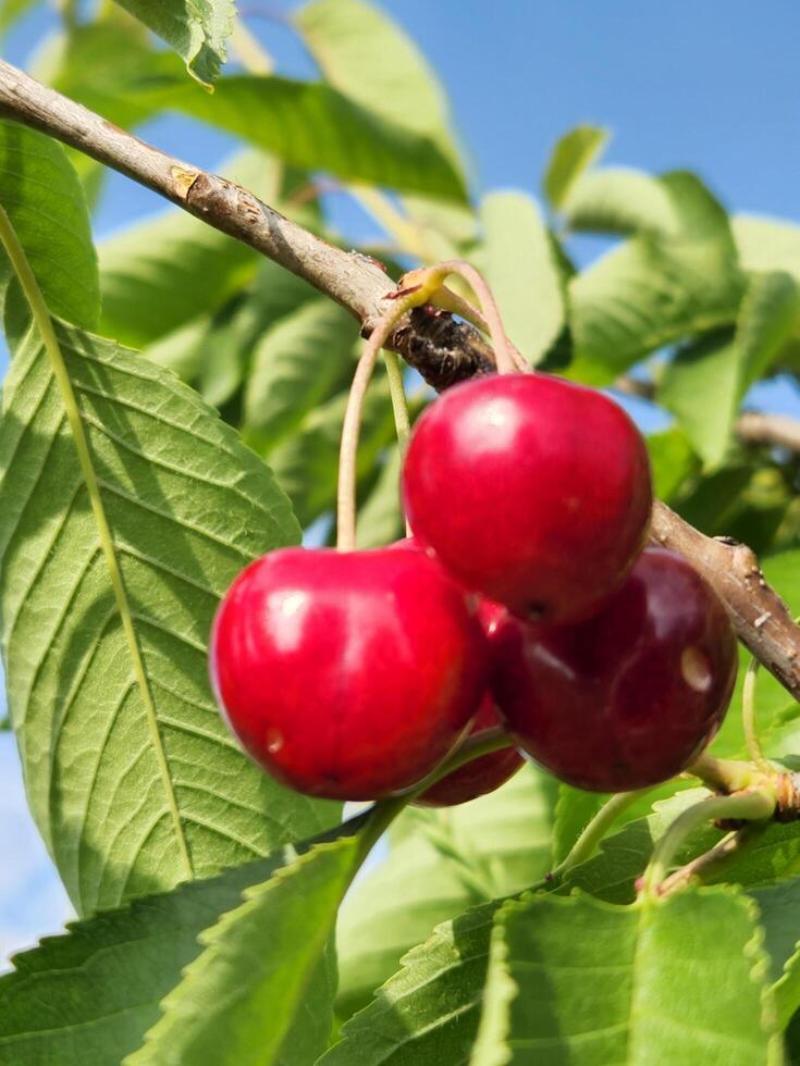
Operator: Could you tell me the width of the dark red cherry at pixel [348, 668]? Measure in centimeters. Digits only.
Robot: 2.3
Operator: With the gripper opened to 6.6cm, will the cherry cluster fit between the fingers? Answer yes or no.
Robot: Yes.
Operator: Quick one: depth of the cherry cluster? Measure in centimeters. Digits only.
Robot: 19.8
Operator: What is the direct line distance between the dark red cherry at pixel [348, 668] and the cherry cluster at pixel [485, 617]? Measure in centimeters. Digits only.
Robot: 2.0
